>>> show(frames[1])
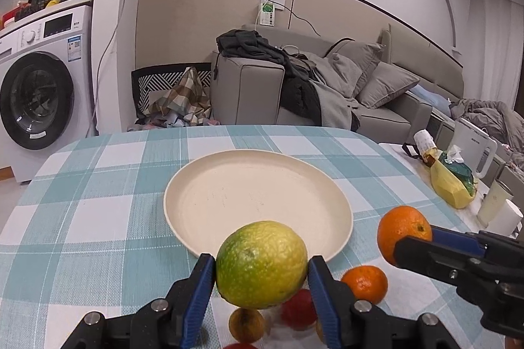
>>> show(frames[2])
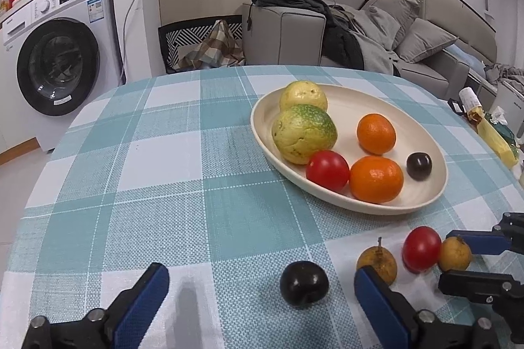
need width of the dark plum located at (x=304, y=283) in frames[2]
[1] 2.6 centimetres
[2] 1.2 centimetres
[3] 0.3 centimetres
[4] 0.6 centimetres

1

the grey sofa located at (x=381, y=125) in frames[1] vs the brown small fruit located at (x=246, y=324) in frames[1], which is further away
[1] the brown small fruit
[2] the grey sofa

2

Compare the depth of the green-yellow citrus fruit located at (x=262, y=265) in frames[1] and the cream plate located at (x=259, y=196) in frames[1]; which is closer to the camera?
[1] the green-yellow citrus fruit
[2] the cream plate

1

